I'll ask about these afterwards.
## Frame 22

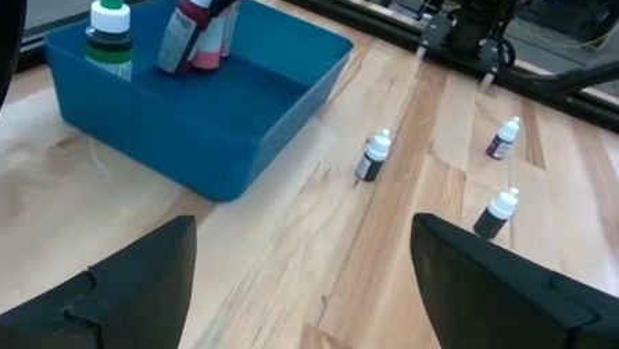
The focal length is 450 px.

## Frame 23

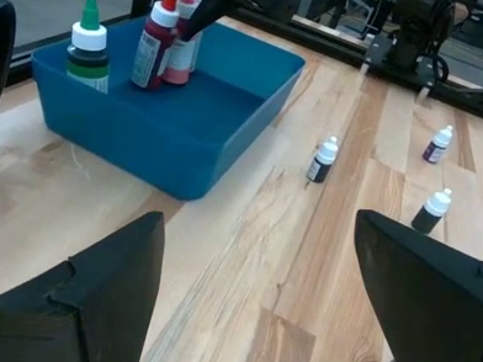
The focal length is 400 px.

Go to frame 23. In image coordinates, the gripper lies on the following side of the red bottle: right.
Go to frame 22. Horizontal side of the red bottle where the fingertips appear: right
